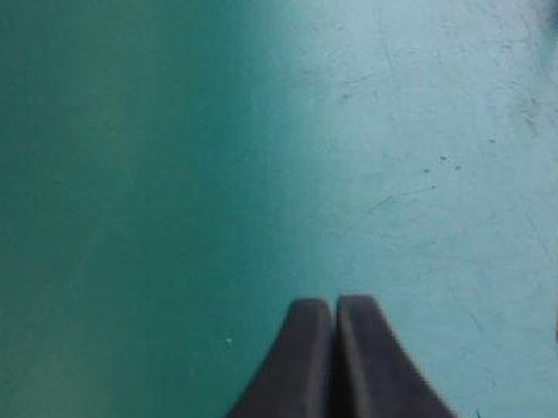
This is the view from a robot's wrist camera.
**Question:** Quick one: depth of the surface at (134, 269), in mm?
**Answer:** 366 mm

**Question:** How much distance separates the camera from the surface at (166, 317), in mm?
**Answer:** 344 mm

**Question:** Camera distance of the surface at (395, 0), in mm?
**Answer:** 518 mm

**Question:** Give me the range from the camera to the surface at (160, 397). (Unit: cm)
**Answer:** 32 cm

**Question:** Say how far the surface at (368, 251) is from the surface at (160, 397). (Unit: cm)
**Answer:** 11 cm

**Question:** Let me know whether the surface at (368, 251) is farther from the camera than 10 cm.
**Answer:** yes

